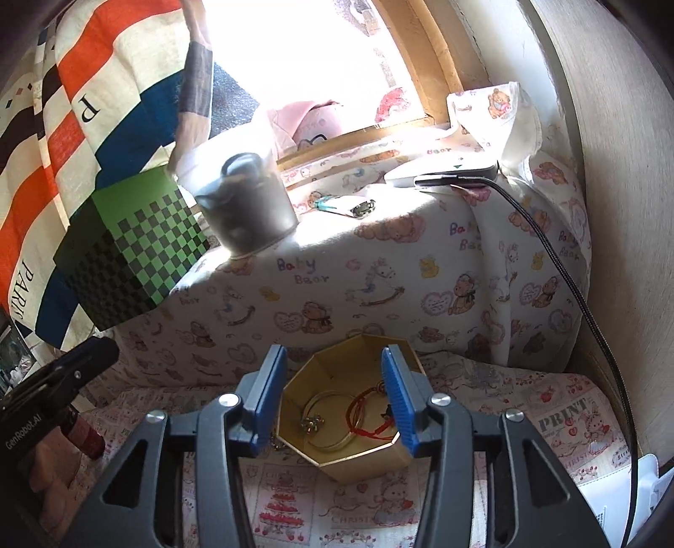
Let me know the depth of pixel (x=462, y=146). Roughly 22.8 cm.
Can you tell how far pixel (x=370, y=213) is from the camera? Roughly 18.4 cm.
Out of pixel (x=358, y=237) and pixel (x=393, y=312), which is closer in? Pixel (x=358, y=237).
